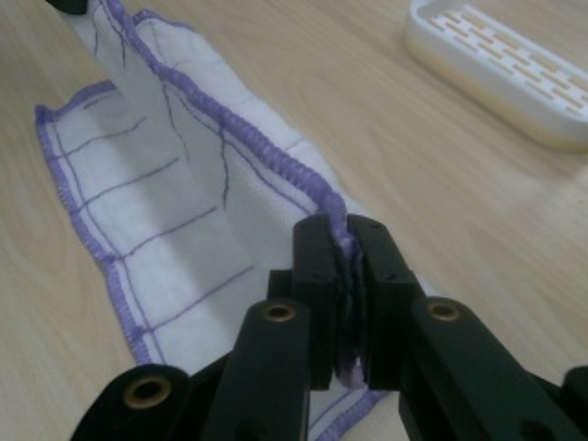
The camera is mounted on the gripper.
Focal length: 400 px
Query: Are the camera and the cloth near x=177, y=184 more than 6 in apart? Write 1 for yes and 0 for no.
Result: 1
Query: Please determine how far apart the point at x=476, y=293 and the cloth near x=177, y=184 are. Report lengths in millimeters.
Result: 176 mm.
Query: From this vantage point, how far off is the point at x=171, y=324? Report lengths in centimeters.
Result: 19.4 cm.
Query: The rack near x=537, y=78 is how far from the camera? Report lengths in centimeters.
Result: 26.9 cm.
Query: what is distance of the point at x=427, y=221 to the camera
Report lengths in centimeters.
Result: 22.3 cm.
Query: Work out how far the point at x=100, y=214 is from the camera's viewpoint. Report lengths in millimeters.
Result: 227 mm.
